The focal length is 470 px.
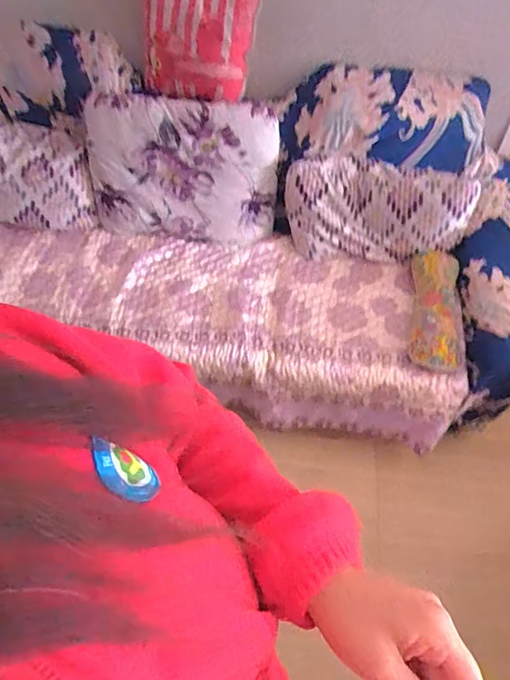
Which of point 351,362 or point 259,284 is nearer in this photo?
point 351,362

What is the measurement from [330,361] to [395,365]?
0.643 ft

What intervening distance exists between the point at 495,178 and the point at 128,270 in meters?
1.268

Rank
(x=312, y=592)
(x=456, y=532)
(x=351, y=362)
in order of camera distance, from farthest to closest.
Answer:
(x=456, y=532) > (x=351, y=362) > (x=312, y=592)

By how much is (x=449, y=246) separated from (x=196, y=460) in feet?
4.687

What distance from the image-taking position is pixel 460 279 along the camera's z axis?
58.64 inches

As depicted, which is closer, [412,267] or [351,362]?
[351,362]

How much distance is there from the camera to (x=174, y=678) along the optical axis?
22.3cm

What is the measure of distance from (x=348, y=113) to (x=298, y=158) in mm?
205

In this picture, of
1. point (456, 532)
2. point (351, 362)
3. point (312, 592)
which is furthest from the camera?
point (456, 532)

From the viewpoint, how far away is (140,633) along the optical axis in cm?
21.1

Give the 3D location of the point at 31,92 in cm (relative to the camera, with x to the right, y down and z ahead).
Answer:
(-66.1, -73.2, 137.8)

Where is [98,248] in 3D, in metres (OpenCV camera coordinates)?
(-0.499, -0.293, 1.486)

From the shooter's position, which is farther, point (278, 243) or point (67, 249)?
point (278, 243)

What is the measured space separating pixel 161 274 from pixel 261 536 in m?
1.297

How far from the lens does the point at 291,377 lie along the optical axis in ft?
4.527

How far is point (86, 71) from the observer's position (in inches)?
57.15

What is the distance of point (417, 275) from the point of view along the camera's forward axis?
1.527m

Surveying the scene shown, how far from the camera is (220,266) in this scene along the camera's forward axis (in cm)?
155.6

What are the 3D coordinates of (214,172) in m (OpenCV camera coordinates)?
(-0.127, -0.522, 1.453)

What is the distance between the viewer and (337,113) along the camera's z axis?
1.468 meters

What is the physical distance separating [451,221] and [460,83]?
1.367 ft

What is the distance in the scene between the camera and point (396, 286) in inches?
61.54
